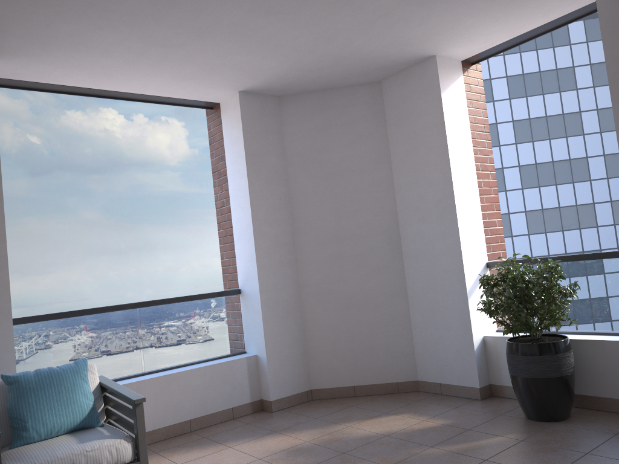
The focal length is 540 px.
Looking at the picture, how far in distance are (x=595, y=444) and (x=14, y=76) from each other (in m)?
4.68

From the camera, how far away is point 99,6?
3175 millimetres

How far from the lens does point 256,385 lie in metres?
4.82

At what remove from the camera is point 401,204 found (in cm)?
493

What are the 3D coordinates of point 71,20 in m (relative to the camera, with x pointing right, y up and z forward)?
(-1.47, 1.30, 3.30)

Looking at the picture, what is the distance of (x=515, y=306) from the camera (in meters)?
3.65

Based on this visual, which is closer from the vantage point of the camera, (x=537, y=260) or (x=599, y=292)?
(x=599, y=292)

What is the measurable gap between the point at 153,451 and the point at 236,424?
729 mm

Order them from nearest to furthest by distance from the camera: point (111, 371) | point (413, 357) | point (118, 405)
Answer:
point (118, 405), point (111, 371), point (413, 357)

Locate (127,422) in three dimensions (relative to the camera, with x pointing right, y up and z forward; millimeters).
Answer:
(-1108, -1159, 3269)

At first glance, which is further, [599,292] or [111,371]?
[111,371]

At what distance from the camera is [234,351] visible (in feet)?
16.2

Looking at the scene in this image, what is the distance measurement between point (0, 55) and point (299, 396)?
11.8 ft

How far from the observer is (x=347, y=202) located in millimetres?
5042

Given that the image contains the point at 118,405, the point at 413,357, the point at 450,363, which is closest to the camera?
the point at 118,405

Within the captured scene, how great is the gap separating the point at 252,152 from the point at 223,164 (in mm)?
415

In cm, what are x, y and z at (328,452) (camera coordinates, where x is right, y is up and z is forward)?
(13, -146, 354)

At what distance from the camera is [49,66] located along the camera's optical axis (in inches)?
155

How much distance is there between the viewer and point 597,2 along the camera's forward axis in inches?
139

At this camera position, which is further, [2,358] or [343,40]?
[343,40]

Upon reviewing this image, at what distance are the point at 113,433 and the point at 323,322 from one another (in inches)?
90.8

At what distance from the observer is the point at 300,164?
16.8 ft

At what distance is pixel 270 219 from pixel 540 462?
291 cm
